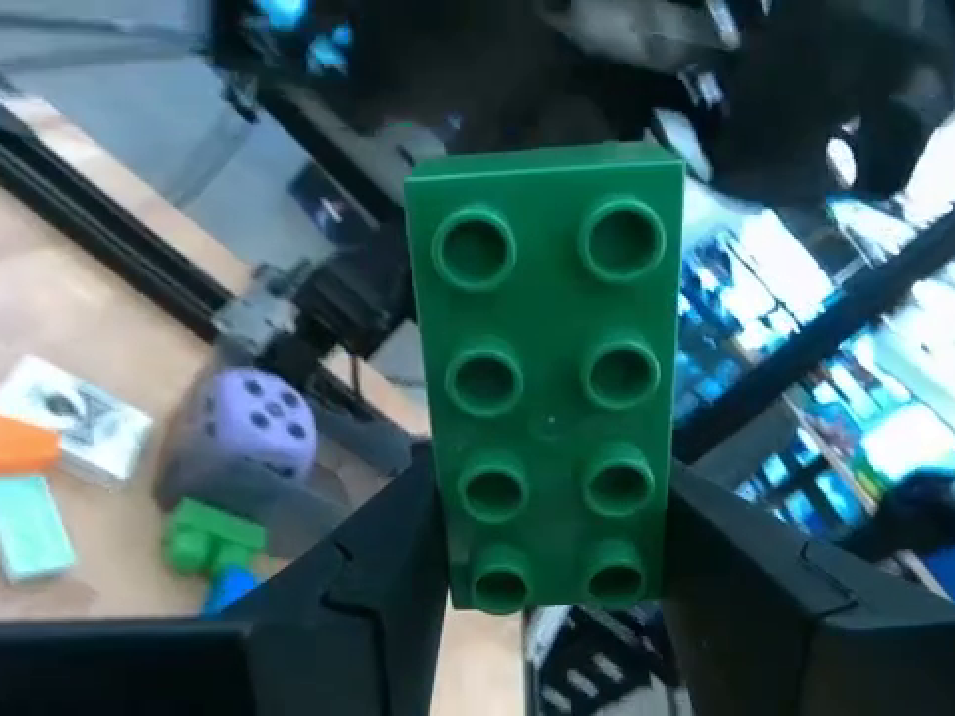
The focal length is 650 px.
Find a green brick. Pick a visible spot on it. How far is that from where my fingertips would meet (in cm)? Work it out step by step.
Where the fingertips would meet: pixel (540, 477), depth ≈ 11.0 cm
Green brick: pixel (548, 225), depth ≈ 7.8 cm
Ahead = object depth - fingertip depth = 7.8 - 11.0 = -3.2 cm
Right of the fingertips ≈ -0.2 cm
Down from the fingertips ≈ -3.6 cm
Straight-line distance = √(ahead² + right² + down²) = √((-3.2)² + (-0.2)² + (-3.6)²) = 4.8 cm
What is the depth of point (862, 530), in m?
0.76
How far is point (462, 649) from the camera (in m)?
0.59
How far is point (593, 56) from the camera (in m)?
0.16
